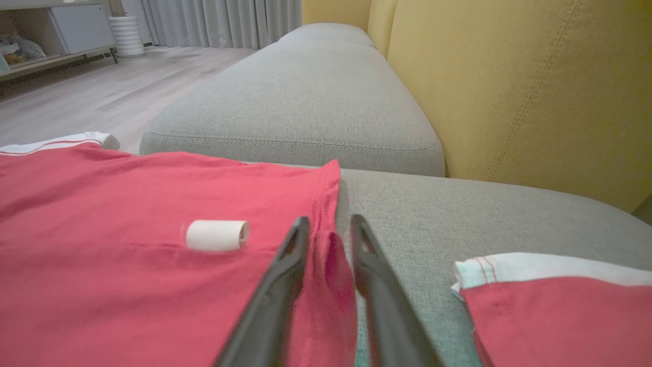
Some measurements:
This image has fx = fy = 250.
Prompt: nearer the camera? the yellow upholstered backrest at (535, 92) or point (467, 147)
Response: It looks like the yellow upholstered backrest at (535, 92) is nearer.

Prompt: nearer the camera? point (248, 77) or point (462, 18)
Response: It looks like point (462, 18) is nearer.

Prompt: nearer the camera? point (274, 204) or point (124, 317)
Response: It looks like point (124, 317) is nearer.

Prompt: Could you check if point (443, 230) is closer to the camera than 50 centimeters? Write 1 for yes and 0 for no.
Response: 1

